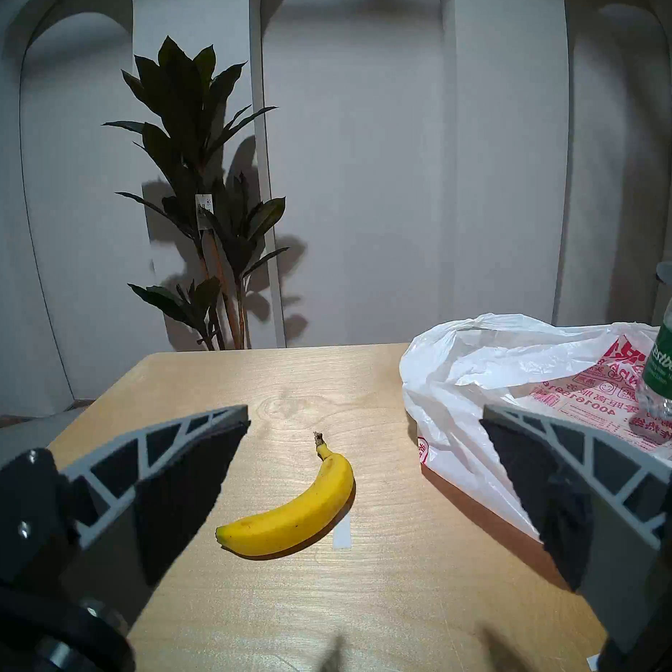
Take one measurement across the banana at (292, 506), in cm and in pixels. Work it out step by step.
Real size ≈ 11.2 cm
Opposite edges: (242, 555), (343, 457)
Apparent size = sqrt((343 - 242)^2 + (555 - 457)^2) = 141 px
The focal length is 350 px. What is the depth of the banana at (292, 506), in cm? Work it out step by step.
Distance from the camera = focal length * real size / apparent size = 350 * 11.2 / 141 = 27.8 cm
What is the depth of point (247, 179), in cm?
135.8
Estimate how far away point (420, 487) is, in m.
0.311
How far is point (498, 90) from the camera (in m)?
1.334
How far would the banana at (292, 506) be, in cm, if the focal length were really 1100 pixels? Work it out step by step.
Distance from the camera = focal length * real size / apparent size = 1100 * 11.2 / 141 = 87.4 cm
